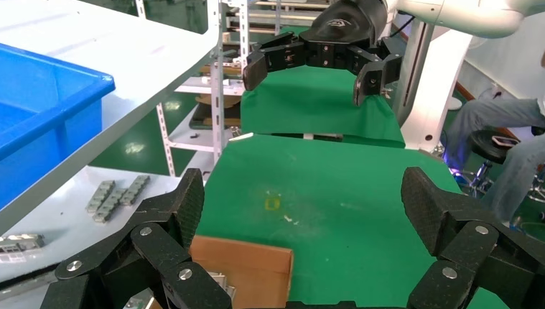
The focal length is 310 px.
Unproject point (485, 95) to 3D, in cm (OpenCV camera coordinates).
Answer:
(198.3, -54.6, 284.8)

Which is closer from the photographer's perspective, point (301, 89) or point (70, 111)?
point (70, 111)

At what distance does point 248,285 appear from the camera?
502 millimetres

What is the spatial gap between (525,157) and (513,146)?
15.2cm

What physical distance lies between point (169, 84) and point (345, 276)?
1.400ft

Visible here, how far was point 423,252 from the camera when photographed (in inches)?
22.53

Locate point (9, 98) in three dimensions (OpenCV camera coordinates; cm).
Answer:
(-32.0, -6.9, 38.6)

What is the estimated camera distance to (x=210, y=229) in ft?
1.979

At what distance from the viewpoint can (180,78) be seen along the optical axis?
1.722 ft

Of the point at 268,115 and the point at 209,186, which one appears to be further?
the point at 268,115

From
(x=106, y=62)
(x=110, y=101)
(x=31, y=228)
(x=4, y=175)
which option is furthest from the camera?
(x=31, y=228)

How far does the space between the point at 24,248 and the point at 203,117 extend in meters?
1.326

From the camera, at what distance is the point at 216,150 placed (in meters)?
0.870

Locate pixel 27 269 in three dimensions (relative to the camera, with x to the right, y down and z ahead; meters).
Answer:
(-0.509, 0.240, 0.654)

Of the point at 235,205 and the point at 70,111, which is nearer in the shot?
the point at 70,111

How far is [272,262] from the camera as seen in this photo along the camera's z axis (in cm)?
51.6

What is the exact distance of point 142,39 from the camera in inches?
25.28

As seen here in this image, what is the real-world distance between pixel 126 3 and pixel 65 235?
5.038 metres

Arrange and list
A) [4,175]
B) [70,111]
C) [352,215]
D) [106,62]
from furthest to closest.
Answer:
[352,215], [106,62], [70,111], [4,175]

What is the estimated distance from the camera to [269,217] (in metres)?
0.637

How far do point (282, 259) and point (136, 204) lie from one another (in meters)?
0.489

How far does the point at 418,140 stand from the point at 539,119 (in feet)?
2.156

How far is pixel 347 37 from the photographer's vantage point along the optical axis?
1.092 feet
